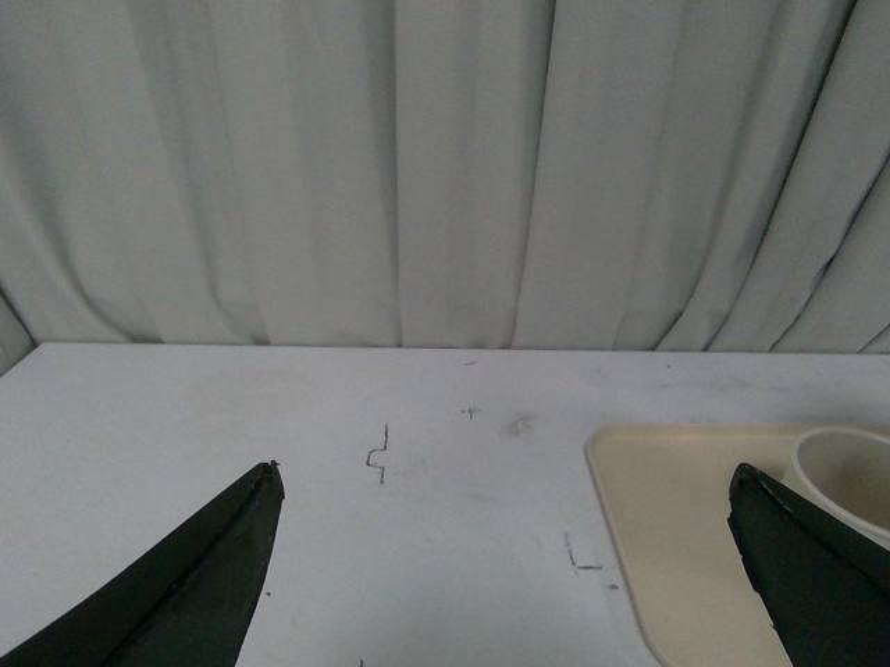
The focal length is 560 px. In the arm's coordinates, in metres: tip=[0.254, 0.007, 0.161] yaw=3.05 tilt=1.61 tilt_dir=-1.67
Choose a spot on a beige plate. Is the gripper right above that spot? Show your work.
Beige plate: at (662, 475)
Going straight down, the gripper lands: below the image
Gap right in the image ≈ 0.180 m
Gap up in the image ≈ 0.268 m
Image right, in the arm's axes = (cos(yaw), sin(yaw)) = (cos(3.05), sin(3.05)) = (-0.996, 0.091)
Image up, in the arm's axes = (-sin(yaw), cos(yaw)) = (-0.091, -0.996)
Move = gap right * image right + gap up * image up = 0.180 * (-0.996, 0.091) + 0.268 * (-0.091, -0.996) = (-0.204, -0.251) m
Target = tip + move = (0.254, 0.007) + (-0.204, -0.251) = (0.050, -0.244) m
Length of the move = sqrt((-0.204)^2 + (-0.251)^2) = 0.323 m
Lined up (within 0.02 m)? 0.323 >= 0.02, so no
